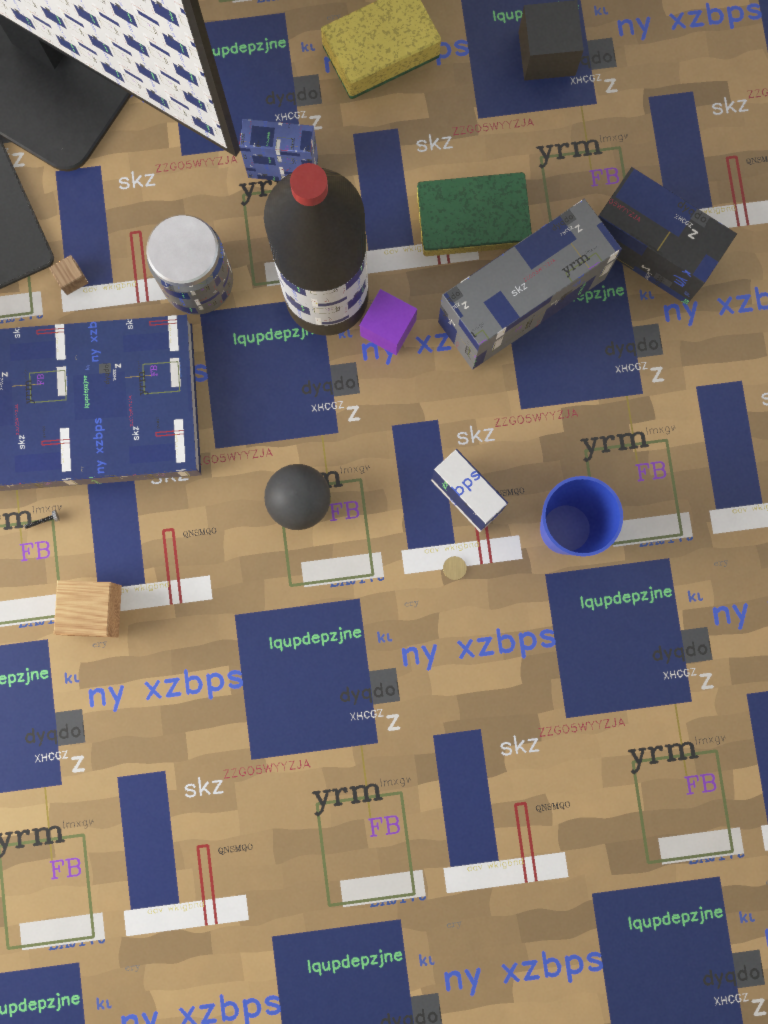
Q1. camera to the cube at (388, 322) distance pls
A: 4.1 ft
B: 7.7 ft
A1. A

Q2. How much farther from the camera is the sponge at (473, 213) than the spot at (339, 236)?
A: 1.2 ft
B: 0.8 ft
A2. B

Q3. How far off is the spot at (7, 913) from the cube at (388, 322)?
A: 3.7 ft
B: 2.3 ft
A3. B

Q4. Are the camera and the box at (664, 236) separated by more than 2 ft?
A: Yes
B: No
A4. A

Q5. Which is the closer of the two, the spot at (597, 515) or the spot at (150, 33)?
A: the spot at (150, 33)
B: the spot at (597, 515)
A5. A

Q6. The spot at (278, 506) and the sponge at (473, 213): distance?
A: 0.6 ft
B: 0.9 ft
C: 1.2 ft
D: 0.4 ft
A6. C

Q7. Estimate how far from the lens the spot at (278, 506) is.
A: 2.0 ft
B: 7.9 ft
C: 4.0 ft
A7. C

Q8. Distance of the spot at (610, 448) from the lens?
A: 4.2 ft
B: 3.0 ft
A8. A

